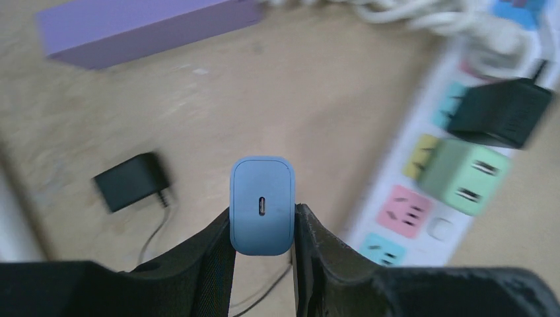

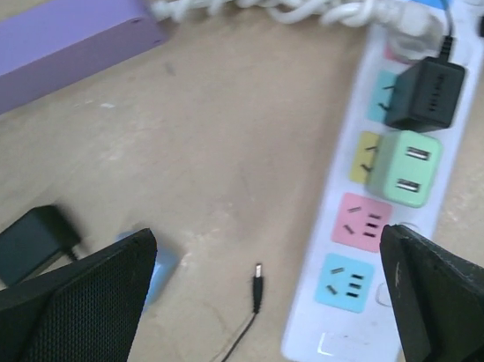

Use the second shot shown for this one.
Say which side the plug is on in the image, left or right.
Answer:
right
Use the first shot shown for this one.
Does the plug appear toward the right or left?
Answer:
right
